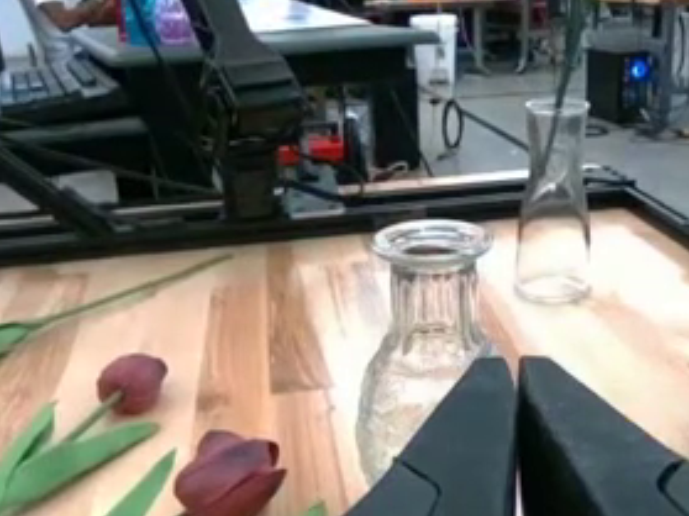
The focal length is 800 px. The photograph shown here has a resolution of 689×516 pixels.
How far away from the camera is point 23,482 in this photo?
41.1 cm

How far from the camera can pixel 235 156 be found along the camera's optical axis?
751 mm

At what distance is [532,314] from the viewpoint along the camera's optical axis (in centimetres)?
57.0

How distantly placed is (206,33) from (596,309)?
1.376 ft

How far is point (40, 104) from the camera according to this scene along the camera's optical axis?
1.110 metres

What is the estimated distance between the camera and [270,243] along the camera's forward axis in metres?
0.758

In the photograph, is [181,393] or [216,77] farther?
[216,77]

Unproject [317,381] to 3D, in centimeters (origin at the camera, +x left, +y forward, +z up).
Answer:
(1.5, 50.4, -7.7)

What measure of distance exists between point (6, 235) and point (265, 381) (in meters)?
0.412

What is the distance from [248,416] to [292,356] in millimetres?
75

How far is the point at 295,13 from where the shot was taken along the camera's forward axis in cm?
150.4

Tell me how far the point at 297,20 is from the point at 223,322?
0.892 m

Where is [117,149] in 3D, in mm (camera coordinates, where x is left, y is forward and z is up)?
(299, 1116, 145)

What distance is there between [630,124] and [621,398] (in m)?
5.557

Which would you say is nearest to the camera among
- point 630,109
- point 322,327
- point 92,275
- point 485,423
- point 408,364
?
point 485,423

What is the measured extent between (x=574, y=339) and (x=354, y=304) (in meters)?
0.169

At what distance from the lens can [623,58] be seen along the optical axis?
213.46 inches

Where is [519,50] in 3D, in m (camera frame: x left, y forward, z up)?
(-1.294, 5.770, 1.520)

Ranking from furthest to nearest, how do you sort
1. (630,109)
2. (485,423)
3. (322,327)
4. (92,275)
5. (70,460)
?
(630,109) > (92,275) > (322,327) > (70,460) > (485,423)

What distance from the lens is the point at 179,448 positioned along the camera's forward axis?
1.468 ft

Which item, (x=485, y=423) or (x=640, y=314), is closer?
(x=485, y=423)

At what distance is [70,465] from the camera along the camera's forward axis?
0.426 metres
